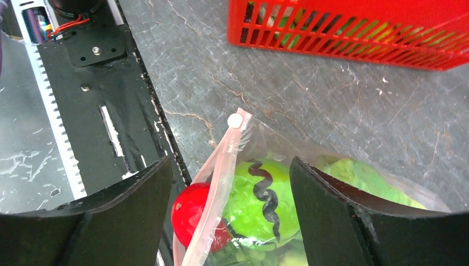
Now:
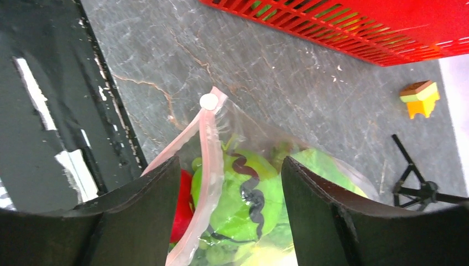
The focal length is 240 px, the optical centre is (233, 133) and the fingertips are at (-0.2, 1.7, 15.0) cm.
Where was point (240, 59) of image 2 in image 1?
[272, 85]
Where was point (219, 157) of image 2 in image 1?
[231, 161]
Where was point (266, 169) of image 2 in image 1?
[282, 172]
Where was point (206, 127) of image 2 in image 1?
[229, 141]
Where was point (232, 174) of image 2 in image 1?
[247, 177]
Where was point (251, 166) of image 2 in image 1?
[266, 169]
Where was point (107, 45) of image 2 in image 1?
[160, 89]
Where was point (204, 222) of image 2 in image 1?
[215, 218]
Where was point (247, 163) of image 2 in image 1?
[262, 166]
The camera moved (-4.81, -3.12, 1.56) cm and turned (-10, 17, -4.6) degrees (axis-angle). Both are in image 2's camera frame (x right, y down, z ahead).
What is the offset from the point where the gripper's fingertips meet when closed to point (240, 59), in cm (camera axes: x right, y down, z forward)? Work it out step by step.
Same point in image 1: (272, 85)
Lens distortion: small
Corrected for the turn = (272, 85) rotated by (10, -17, 4.6) degrees = (206, 40)
Disparity in x = 206 - 240 = -34 px
Pixels from centre = 206 - 233 = -27 px
Depth = (focal length · move right - pixels from centre · move ahead) / disparity = (240 · (-4.81) - (-27) · 1.56) / (-34) = (-1154.4 - (-42.12)) / (-34) = -1112.28 / (-34) = 32.7 cm
Right of the camera ≈ 1.0 cm
Down from the camera ≈ -10.2 cm
Offset = (right, down, depth) - fingertips = (1.0, -10.2, 32.7) - (-0.2, 1.7, 15.0) = (1.2, -11.9, 17.7) cm
Between the fingers? no
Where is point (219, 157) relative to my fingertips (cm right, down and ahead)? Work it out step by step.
Same point in image 1: (231, 161)
Lens distortion: small
Corrected for the turn = (231, 161) rotated by (10, -17, 4.6) degrees = (157, 116)
Disparity in x = 157 - 219 = -62 px
Pixels from centre = 157 - 233 = -76 px
Depth = (focal length · move right - pixels from centre · move ahead) / disparity = (240 · (-4.81) - (-76) · 1.56) / (-62) = (-1154.4 - (-118.56)) / (-62) = -1035.84 / (-62) = 16.7 cm
Right of the camera = (x - centre x) · depth / focal length = (219 - 233) · 16.7 / 240 = -1.0 cm
Down from the camera = (y - centre y) · depth / focal length = (157 - 133) · 16.7 / 240 = 1.7 cm
Offset = (right, down, depth) - fingertips = (-1.0, 1.7, 16.7) - (-0.2, 1.7, 15.0) = (-0.8, 0.0, 1.7) cm
Between the fingers? maybe
